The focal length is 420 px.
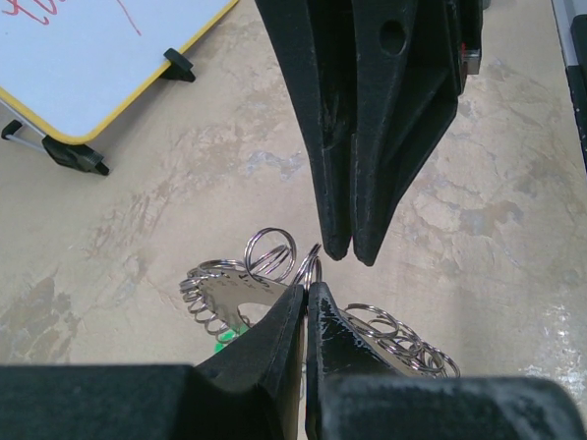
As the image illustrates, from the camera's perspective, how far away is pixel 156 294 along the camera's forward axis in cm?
34.1

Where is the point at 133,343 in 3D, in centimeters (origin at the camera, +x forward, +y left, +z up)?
(32.2, 11.7, -9.1)

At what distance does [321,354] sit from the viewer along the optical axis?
0.273 ft

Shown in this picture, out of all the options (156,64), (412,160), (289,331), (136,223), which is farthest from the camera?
(156,64)

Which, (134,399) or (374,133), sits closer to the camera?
(134,399)

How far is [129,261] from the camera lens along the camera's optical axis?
36.6 cm

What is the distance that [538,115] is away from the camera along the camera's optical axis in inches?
14.00

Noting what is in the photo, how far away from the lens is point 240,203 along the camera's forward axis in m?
0.38

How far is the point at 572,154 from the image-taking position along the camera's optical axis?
32.5cm

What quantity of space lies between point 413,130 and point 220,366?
0.397 feet

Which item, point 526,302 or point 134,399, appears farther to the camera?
point 526,302

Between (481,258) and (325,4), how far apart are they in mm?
226

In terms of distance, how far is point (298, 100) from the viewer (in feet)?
0.47

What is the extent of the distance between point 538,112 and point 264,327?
36.3cm

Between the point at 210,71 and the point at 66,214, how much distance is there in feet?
0.73

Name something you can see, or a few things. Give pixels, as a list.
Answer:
- keyring (220, 289)

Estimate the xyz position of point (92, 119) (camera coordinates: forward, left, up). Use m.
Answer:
(0.414, 0.187, 0.095)

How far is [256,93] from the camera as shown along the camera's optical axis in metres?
0.46
